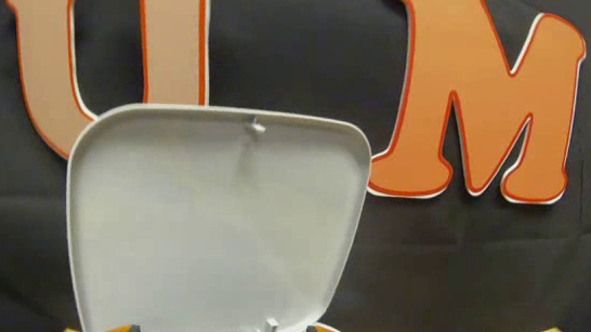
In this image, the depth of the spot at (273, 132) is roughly 0.215 m.
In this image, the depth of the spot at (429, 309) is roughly 0.537 m.
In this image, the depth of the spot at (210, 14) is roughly 0.367 m.
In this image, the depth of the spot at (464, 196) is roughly 0.471 m.
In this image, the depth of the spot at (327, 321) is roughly 0.518 m.
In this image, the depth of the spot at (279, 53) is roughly 0.390 m.
